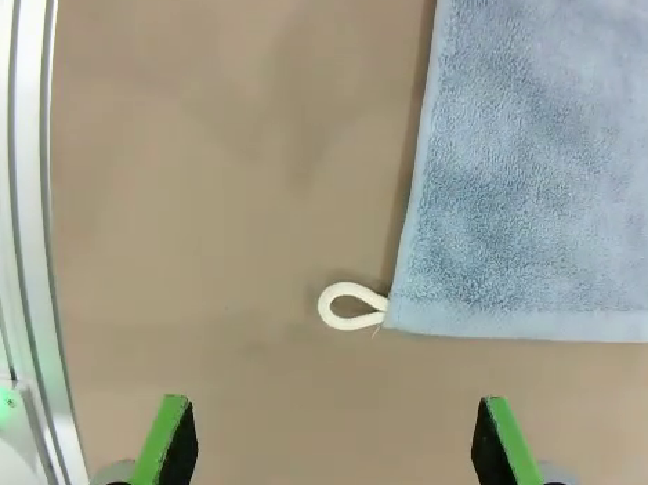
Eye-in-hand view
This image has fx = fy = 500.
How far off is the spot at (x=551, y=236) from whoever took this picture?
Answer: 8.7 inches
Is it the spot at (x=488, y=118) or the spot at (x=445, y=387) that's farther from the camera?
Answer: The spot at (x=445, y=387)
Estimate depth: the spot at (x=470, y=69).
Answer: 7.8 inches
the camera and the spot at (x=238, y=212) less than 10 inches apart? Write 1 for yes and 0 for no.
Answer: 1
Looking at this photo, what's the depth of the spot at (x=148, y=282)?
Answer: 8.6 inches
